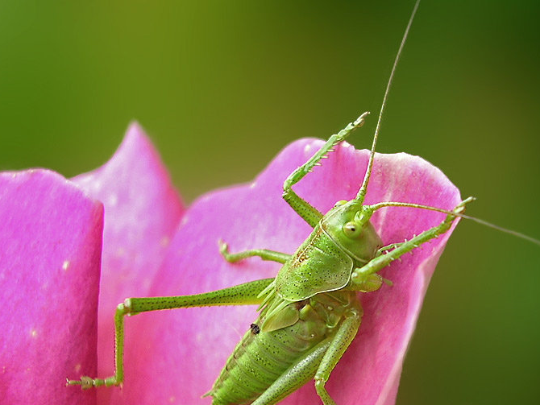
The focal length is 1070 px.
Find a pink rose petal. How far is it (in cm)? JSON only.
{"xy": [129, 227], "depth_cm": 10.2}
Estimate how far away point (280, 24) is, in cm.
12.3
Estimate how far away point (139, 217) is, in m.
0.103
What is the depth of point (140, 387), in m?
0.090
